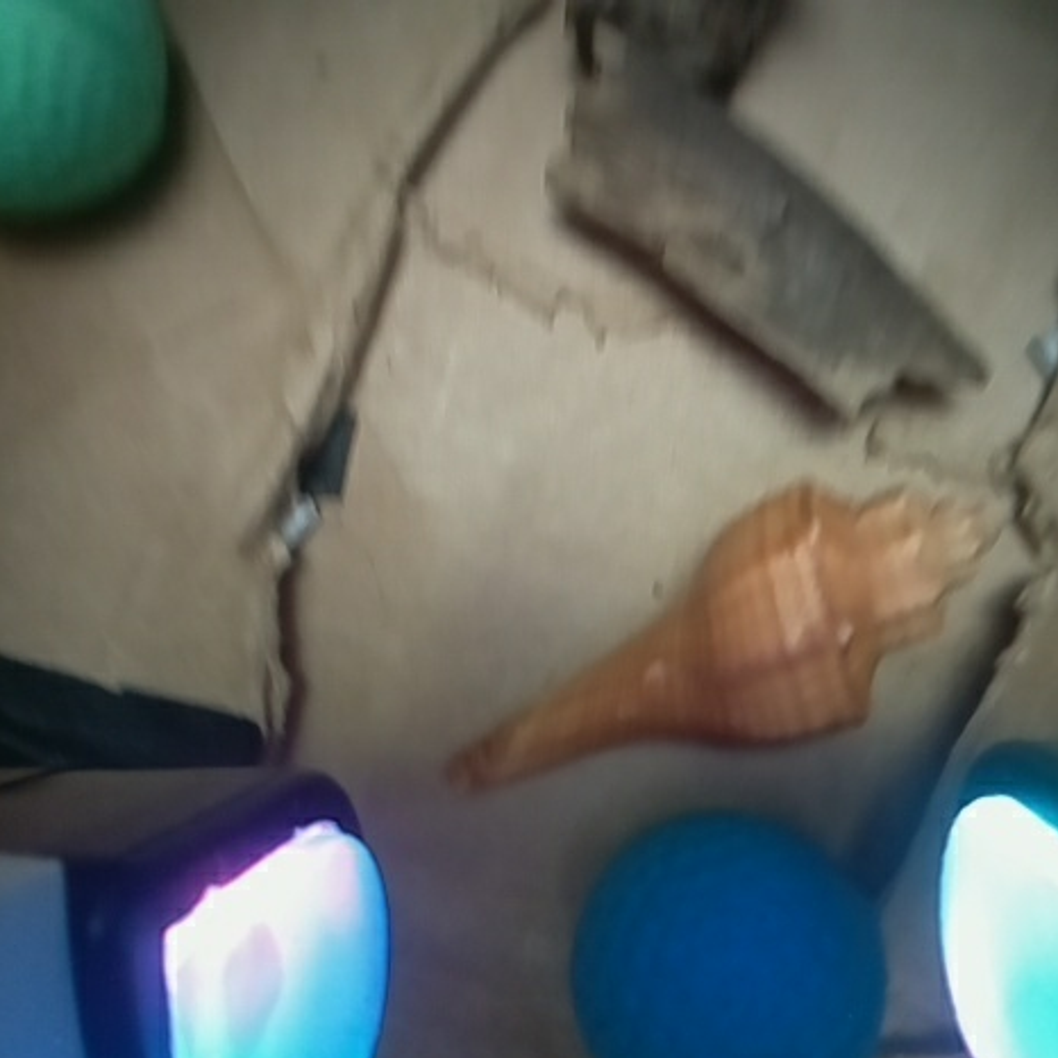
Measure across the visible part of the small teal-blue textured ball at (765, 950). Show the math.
Real size: about 3.9 cm
Opposite edges: (575, 950), (882, 950)
Apparent size = 882 - 575 = 307 px
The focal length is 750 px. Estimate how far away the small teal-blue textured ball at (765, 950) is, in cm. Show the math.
Depth = focal length * real size / apparent size = 750 * 3.9 / 307 = 9.5 cm
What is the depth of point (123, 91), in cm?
9.0
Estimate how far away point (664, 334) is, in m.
0.113
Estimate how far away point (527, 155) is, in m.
0.110
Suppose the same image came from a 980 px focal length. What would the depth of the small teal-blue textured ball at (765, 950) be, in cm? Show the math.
Depth = focal length * real size / apparent size = 980 * 3.9 / 307 = 12.4 cm
